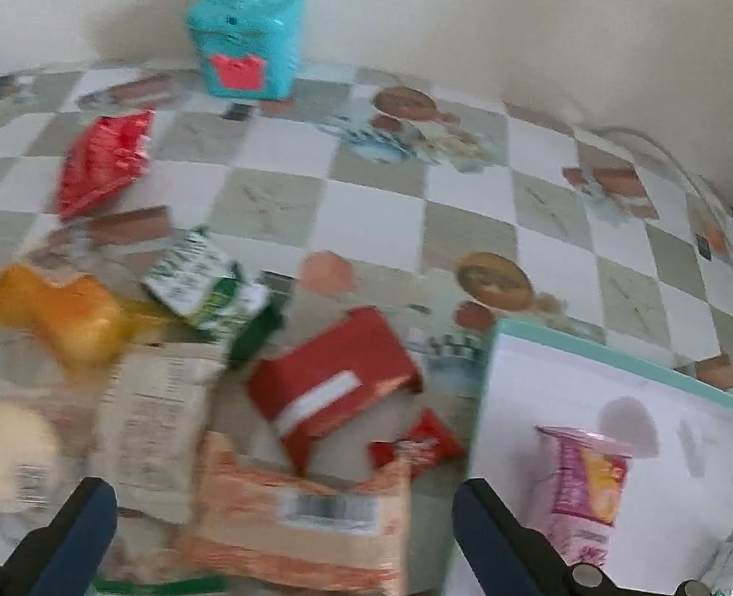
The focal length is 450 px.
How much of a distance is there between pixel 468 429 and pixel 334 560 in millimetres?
102

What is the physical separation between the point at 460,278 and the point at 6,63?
536mm

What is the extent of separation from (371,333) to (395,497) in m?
0.079

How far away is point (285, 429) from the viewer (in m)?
0.189

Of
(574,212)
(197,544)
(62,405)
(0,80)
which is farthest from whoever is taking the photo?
(0,80)

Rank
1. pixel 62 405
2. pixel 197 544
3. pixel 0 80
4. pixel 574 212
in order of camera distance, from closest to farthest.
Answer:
pixel 197 544, pixel 62 405, pixel 574 212, pixel 0 80

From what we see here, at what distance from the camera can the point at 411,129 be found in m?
0.333

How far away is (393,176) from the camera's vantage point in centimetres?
30.1

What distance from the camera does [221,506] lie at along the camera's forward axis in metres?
0.154

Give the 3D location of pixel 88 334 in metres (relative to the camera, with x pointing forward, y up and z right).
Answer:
(0.183, -0.014, -0.131)

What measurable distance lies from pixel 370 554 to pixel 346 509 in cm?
2.1

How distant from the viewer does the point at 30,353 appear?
0.203 meters

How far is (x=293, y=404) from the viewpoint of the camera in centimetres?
18.8

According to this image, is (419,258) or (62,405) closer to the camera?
(62,405)

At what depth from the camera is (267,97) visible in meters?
0.330

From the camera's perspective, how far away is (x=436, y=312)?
252 millimetres

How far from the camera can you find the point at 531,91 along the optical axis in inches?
14.29

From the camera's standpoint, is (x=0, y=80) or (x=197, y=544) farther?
(x=0, y=80)

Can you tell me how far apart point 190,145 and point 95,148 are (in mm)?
76

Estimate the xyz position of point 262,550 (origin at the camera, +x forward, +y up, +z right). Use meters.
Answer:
(0.147, -0.096, -0.037)

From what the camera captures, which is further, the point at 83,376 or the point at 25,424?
the point at 83,376

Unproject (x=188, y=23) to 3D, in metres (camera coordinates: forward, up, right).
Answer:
(0.263, 0.206, -0.116)

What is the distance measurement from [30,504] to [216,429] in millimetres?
101
